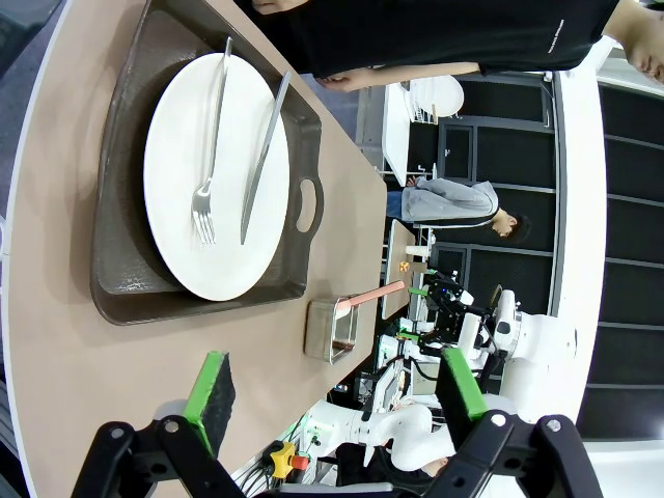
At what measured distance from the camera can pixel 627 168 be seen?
3.37m

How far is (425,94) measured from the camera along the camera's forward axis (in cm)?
159.7

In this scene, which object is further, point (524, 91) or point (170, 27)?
point (524, 91)

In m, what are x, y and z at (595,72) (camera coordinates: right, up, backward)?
(3.172, 2.192, -3.349)

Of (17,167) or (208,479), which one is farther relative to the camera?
(17,167)

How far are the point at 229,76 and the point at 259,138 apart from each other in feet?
0.30

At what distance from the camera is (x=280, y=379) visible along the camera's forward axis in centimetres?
58.8

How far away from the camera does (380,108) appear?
1.26 m

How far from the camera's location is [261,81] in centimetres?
40.3

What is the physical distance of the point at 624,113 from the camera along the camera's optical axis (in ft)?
11.00

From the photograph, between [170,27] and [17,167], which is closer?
[17,167]

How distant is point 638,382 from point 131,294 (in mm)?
4994

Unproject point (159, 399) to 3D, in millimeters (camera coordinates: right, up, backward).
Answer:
(-167, -142, -323)

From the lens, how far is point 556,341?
585mm

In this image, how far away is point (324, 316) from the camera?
25.66 inches

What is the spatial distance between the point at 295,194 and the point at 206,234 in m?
0.23

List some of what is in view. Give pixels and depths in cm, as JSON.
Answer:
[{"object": "tray", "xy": [125, 259], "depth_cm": 27.9}]

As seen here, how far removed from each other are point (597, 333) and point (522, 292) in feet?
3.44
